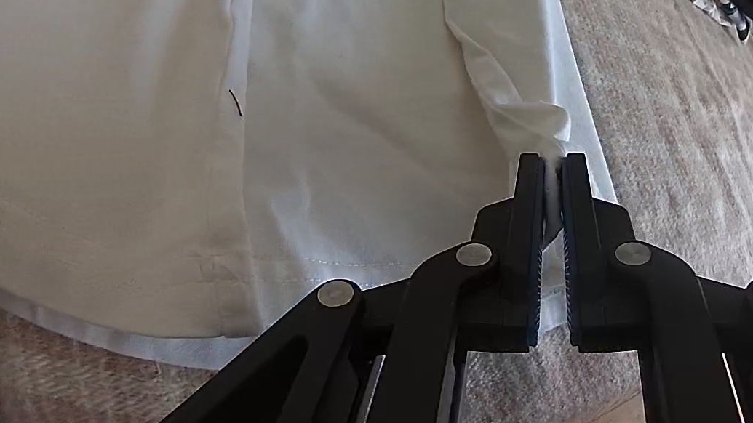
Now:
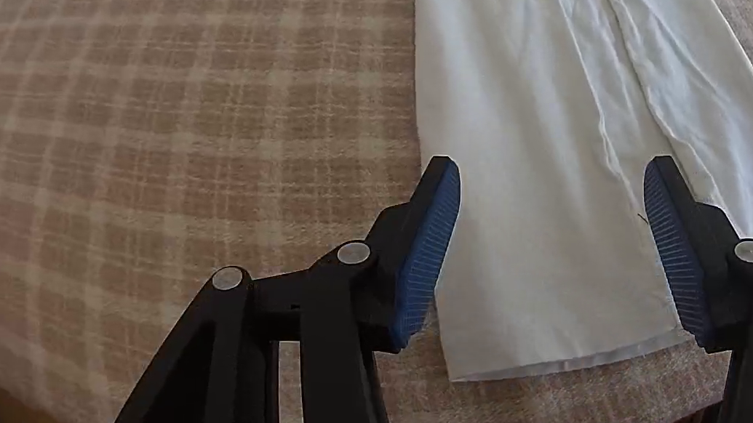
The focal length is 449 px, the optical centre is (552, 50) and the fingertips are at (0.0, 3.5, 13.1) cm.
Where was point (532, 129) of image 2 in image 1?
out of view
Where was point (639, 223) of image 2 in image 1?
[225, 108]
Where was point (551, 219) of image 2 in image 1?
[98, 47]
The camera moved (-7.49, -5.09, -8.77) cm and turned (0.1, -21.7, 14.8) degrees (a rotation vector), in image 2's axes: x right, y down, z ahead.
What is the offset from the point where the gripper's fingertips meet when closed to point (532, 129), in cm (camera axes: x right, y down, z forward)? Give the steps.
Same point in image 1: out of view, so can't triangulate
Depth ≈ 21.9 cm
Right of the camera = (x - centre x) × depth / focal length = (532 - 552) × 21.9 / 449 = -1.0 cm
Down from the camera = (y - centre y) × depth / focal length = (129 - 50) × 21.9 / 449 = 3.9 cm
Offset = (right, down, depth) - fingertips = (-1.0, 3.9, 21.9) - (0.0, 3.5, 13.1) = (-1.0, 0.4, 8.8) cm
Between the fingers? no
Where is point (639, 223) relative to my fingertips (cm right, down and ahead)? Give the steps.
Same point in image 1: (225, 108)
Lens distortion: too large to triangulate
Depth ≈ 19.9 cm
Right of the camera ≈ 4.1 cm
Down from the camera ≈ 8.2 cm
Offset = (right, down, depth) - fingertips = (4.1, 8.2, 19.9) - (0.0, 3.5, 13.1) = (4.1, 4.7, 6.8) cm
Between the fingers? no
